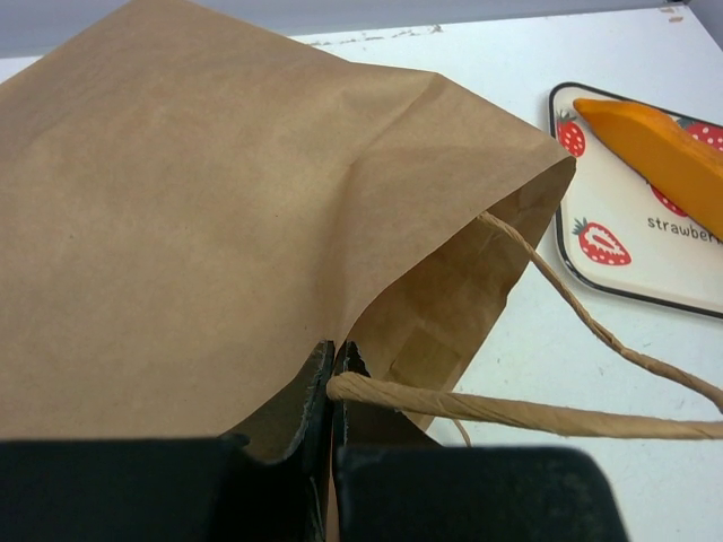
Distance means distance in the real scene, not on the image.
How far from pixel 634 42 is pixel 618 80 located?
0.306 ft

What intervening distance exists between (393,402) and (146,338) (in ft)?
0.59

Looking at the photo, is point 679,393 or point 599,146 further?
point 599,146

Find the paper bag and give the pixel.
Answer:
[203, 203]

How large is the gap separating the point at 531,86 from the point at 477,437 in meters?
0.41

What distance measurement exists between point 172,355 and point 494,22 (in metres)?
0.55

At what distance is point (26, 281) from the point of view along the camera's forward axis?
23.9 centimetres

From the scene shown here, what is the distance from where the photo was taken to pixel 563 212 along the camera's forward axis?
0.45 meters

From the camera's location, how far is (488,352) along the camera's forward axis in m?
0.38

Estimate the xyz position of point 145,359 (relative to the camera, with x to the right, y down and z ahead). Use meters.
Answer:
(-0.115, 0.044, 0.226)

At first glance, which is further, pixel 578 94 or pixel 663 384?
pixel 578 94

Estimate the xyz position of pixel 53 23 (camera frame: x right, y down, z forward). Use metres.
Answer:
(-0.293, -0.234, 0.406)

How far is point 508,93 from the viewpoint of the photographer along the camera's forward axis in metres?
0.51

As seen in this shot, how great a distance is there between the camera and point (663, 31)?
24.70 inches

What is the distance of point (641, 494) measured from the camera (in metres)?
0.36

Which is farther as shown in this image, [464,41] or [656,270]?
[464,41]

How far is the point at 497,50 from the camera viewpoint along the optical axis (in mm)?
532

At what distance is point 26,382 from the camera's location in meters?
0.23
